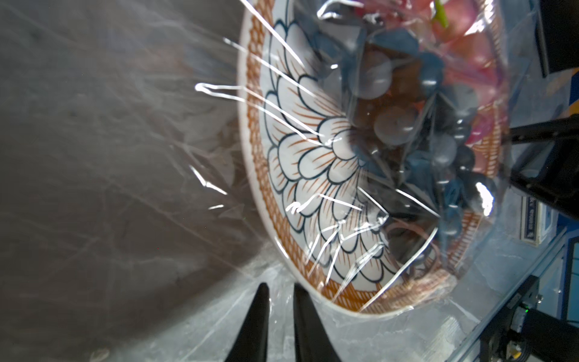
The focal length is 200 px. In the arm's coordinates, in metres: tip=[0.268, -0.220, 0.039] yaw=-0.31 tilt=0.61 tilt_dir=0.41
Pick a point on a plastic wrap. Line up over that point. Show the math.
Plastic wrap: pixel (213, 188)
Where the gripper would land: (264, 269)
Error right in the picture ≈ -0.027 m
Error up in the picture ≈ 0.046 m
Picture right, in the arm's axes = (cos(yaw), sin(yaw)) = (cos(-0.31), sin(-0.31)) = (0.952, -0.305)
Picture up, in the arm's axes = (-sin(yaw), cos(yaw)) = (0.305, 0.952)
Move = error right * picture right + error up * picture up = -0.027 * (0.952, -0.305) + 0.046 * (0.305, 0.952) = (-0.012, 0.052) m
Target = tip + move = (0.268, -0.220) + (-0.012, 0.052) = (0.256, -0.168) m
Distance to move = sqrt((-0.012)^2 + 0.052^2) = 0.053 m
Already lined up (within 0.02 m)? 0.053 >= 0.02, so no
